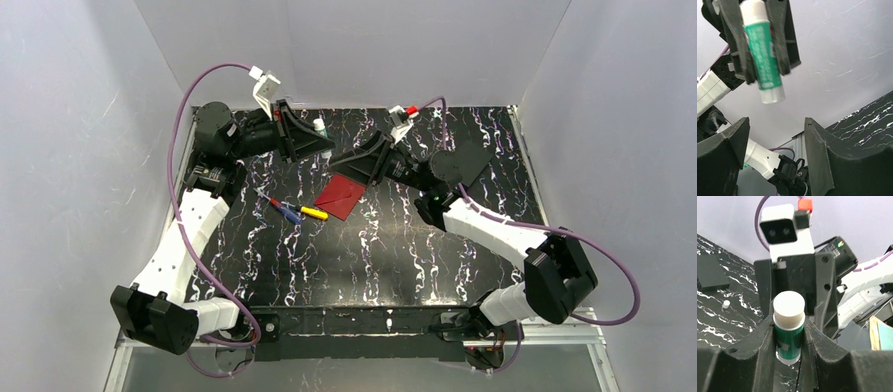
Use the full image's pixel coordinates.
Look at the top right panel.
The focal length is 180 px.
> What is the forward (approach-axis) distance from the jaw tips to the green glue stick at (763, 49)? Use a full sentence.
Depth-wise, along the approach, the green glue stick at (763, 49) lies in front of the fingers by 1.0 inches.
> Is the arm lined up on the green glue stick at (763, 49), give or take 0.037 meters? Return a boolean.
False
